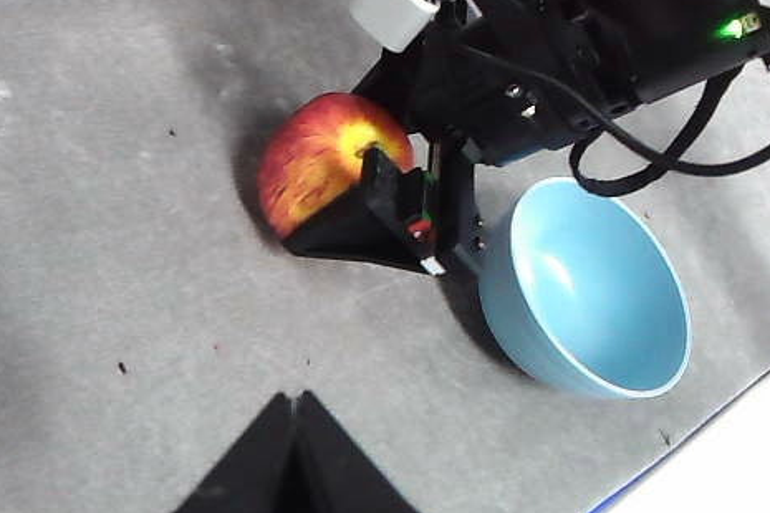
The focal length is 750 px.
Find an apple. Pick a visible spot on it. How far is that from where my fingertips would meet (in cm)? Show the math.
Where the fingertips would meet: at (301, 411), depth ~ 12.3 cm
Apple: at (313, 156), depth ~ 33.2 cm
Ahead = object depth - fingertip depth = 33.2 - 12.3 = 20.9 cm
Right of the fingertips ~ 0.7 cm
Down from the fingertips ~ -6.3 cm
Total distance = sqrt(ahead**2 + right**2 + down**2) = sqrt(20.9**2 + 0.7**2 + (-6.3)**2) = 21.8 cm
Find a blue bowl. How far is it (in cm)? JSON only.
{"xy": [578, 288], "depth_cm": 44.3}
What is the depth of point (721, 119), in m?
0.650
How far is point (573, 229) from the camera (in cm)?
43.6
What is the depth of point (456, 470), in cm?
36.6
